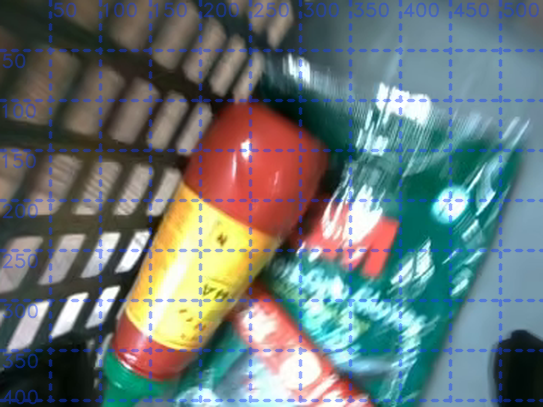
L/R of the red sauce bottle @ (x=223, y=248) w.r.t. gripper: Left.
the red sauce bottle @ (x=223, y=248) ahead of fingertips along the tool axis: 0.112 m.
